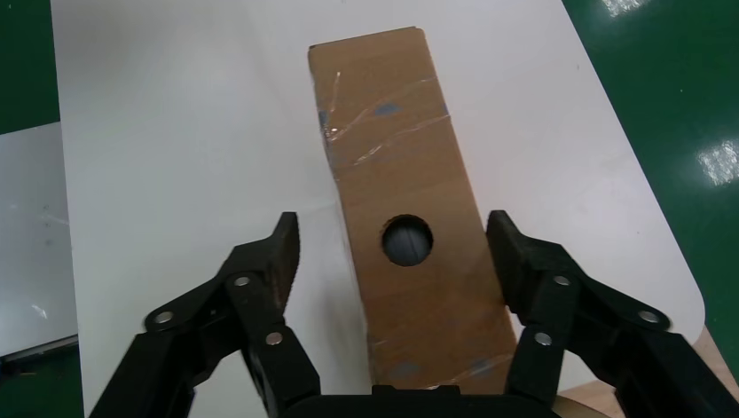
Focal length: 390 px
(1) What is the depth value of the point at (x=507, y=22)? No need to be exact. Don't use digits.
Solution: Forty-two centimetres
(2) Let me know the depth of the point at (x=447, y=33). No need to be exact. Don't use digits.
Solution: Forty-two centimetres
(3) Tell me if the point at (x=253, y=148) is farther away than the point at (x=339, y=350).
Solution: Yes
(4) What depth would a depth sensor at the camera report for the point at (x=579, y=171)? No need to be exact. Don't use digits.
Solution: Thirty-eight centimetres
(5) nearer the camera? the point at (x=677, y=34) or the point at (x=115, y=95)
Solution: The point at (x=115, y=95)
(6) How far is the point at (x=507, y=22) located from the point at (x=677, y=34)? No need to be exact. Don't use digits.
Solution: One hundred twenty-nine centimetres
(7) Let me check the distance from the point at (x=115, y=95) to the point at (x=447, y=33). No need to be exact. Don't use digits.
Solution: Thirty-seven centimetres
